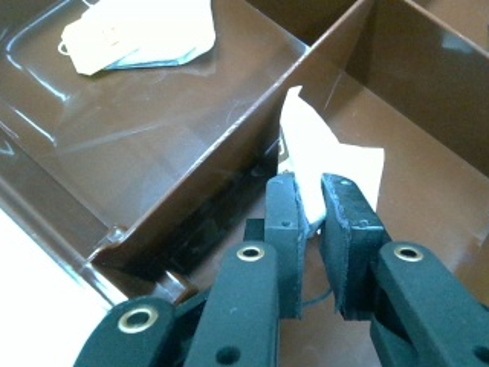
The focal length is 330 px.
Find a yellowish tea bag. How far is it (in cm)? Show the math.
Pixel: (139, 35)
Edges: (62, 40), (213, 25)
Size in the image = √((213 − 62)² + (40 − 25)²) = 152 px
Physical size ≈ 6.5 cm
Depth = focal length × physical size / size in the image = 330 × 6.5 / 152 = 14.1 cm
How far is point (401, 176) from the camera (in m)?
0.142
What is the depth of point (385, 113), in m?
0.151
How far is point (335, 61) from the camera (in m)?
0.133
